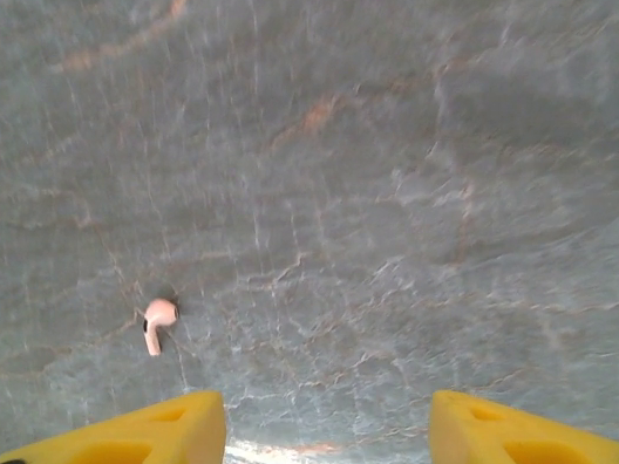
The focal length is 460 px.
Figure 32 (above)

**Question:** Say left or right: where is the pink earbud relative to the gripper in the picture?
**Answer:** Left.

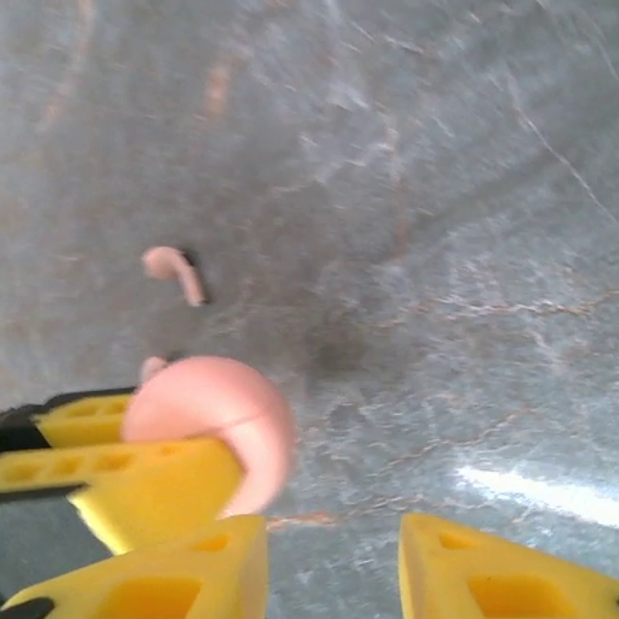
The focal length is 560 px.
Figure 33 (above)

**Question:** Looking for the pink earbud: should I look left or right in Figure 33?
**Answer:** Left.

